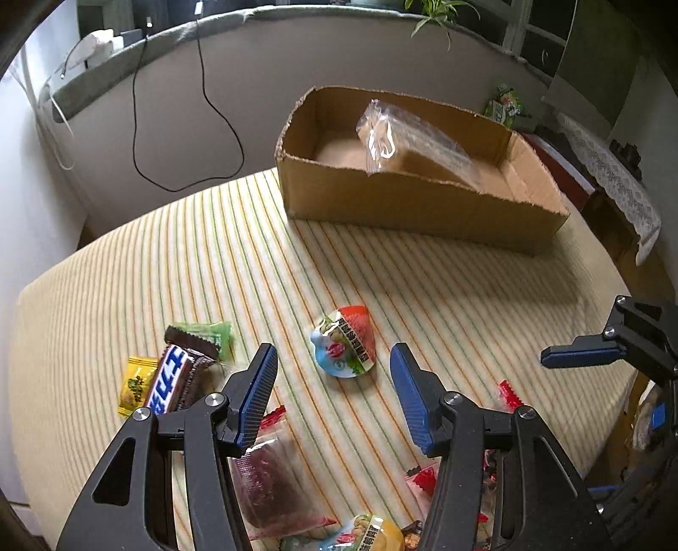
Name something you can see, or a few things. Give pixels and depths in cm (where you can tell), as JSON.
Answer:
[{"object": "striped desk", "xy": [445, 297], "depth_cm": 17.9}, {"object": "yellow candy", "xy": [134, 384], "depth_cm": 12.5}, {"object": "bagged loaf", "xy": [407, 144], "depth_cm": 15.5}, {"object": "jelly cup", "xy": [345, 341], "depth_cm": 14.1}, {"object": "clear pack", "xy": [271, 483]}, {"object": "green wrapper", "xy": [208, 335], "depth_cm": 15.2}]

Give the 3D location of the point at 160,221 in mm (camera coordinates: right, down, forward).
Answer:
(-168, -57, 208)

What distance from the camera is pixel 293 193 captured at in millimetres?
182

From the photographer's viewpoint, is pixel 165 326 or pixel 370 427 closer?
pixel 370 427

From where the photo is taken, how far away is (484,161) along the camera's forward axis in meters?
0.274

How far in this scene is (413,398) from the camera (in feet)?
0.269

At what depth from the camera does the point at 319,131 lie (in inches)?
10.83

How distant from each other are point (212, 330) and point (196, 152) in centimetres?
46.1

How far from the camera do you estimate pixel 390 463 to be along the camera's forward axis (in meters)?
0.120

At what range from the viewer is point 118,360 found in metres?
0.138

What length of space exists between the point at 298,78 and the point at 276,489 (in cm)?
60.6

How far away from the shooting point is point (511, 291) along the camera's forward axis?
182mm

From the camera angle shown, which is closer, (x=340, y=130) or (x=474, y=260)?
(x=474, y=260)

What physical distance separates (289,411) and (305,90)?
22.11 inches

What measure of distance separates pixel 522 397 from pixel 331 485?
0.464 feet

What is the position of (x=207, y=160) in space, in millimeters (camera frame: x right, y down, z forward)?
(-270, -257, 467)

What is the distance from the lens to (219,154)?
1.557 ft

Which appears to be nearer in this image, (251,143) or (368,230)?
(368,230)
